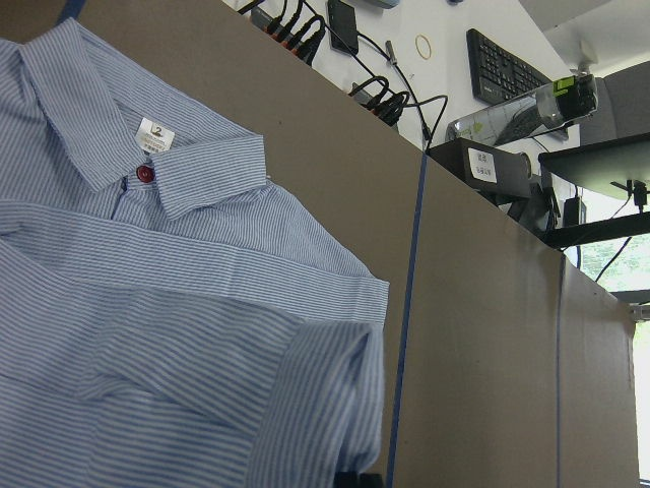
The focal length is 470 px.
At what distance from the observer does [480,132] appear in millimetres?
810

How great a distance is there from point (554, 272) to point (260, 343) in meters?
0.738

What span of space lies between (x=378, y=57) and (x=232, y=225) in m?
0.482

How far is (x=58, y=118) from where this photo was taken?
0.308m

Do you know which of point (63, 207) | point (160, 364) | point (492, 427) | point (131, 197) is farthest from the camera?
point (492, 427)

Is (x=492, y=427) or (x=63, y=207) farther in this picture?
(x=492, y=427)

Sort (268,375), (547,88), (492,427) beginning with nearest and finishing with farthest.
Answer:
(268,375)
(492,427)
(547,88)

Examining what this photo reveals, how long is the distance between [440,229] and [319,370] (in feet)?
1.512

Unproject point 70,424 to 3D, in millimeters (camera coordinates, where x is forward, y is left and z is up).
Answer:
(281, 152, -106)

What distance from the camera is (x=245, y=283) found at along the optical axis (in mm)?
390

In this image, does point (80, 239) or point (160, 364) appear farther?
point (80, 239)

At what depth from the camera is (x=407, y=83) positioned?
0.788m

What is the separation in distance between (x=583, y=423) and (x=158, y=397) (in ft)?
2.703

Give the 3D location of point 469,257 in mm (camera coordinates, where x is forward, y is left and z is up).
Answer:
(644, -196, -15)

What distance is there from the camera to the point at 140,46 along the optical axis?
0.362 meters

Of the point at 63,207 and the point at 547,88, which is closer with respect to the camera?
the point at 63,207

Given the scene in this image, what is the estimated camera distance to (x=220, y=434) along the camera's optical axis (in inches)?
8.84

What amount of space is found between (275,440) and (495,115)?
0.747 m

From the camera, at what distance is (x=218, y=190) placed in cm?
37.6

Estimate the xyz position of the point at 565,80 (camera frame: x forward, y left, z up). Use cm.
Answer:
(71.0, -36.1, 25.0)

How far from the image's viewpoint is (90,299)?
0.307 meters

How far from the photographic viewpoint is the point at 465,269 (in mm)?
634

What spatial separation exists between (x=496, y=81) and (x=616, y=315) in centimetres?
57.0
